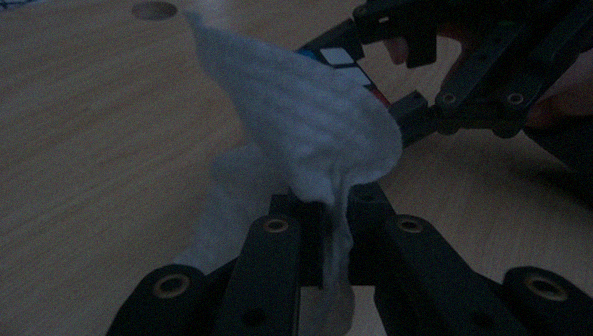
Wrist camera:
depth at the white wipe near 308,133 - 0.08 m
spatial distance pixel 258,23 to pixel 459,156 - 0.26 m
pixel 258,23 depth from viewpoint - 0.36 m
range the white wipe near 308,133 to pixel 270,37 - 0.30 m
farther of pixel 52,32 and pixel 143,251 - pixel 52,32
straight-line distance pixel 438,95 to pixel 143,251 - 0.17 m
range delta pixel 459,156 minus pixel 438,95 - 0.13 m
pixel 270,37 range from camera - 0.34 m
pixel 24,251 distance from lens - 0.16 m
